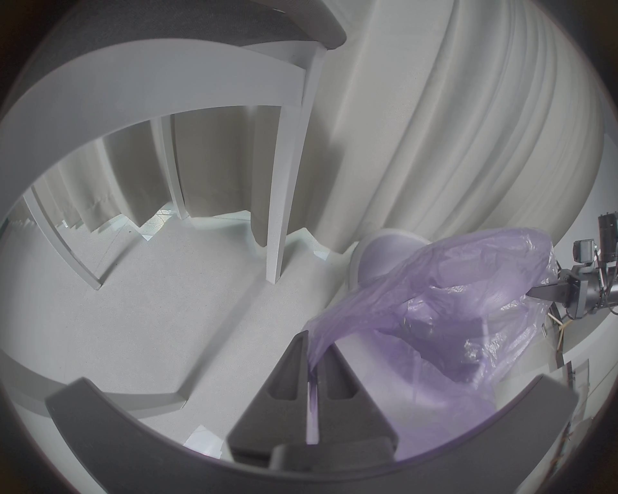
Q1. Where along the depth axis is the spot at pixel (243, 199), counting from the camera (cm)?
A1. 45.6 centimetres

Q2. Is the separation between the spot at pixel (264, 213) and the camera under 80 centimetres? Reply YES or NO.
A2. YES

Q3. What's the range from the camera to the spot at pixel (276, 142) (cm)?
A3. 16.8 centimetres

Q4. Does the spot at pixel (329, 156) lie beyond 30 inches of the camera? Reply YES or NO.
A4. NO

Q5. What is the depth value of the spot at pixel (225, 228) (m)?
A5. 0.471 metres

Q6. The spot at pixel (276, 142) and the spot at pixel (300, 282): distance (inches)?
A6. 12.3 inches

